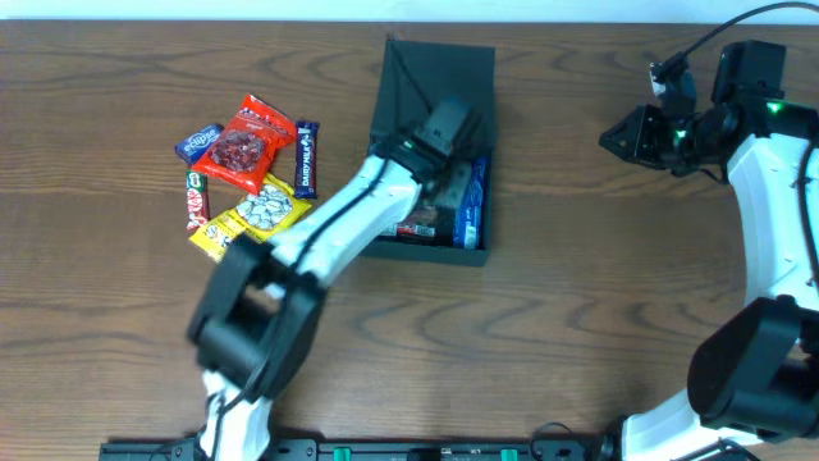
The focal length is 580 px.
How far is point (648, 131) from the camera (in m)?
0.70
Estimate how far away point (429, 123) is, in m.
0.67
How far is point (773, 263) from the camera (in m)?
0.46
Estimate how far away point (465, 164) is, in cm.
78.8
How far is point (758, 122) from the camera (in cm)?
53.4
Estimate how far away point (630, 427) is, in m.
0.67
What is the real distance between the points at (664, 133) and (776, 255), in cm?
25.8
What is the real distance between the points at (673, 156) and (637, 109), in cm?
7.0
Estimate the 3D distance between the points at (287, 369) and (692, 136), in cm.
50.3
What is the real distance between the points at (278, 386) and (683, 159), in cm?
51.1
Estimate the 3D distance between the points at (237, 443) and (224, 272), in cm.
23.3
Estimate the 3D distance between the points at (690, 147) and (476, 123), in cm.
24.3
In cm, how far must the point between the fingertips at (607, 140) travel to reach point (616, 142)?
1.3
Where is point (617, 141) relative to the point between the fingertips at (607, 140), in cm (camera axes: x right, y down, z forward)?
1.1, 0.3, -0.8
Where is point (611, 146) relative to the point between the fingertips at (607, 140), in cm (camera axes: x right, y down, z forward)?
-0.4, 1.3, -2.8
